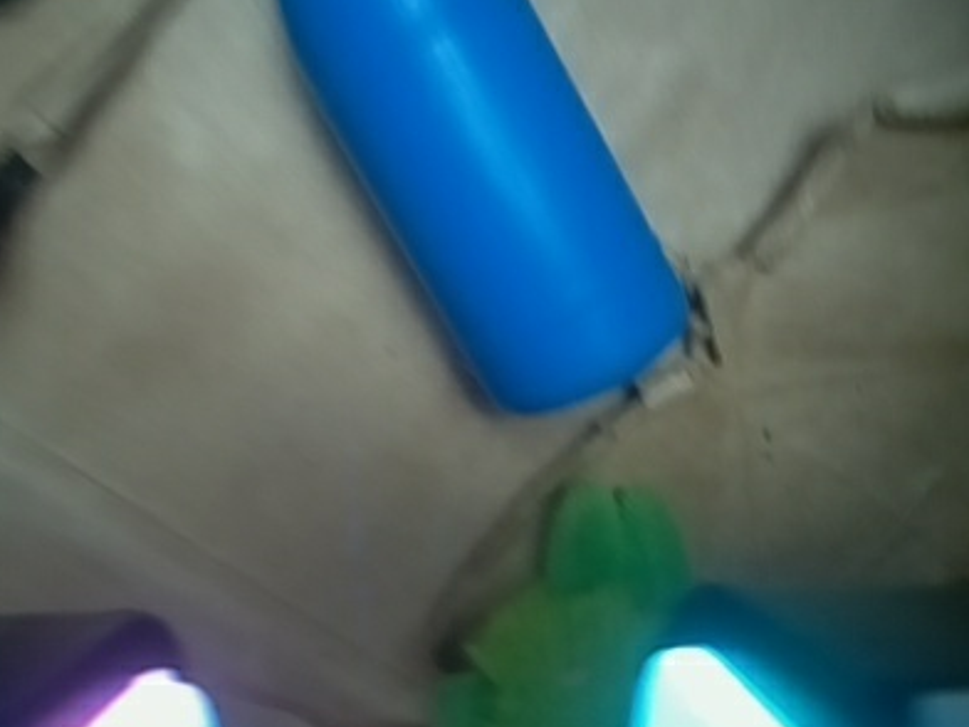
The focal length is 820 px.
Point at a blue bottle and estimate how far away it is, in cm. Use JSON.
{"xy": [453, 107], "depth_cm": 10.9}
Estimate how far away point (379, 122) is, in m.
0.113
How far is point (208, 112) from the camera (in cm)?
13.5
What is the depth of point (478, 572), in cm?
14.8
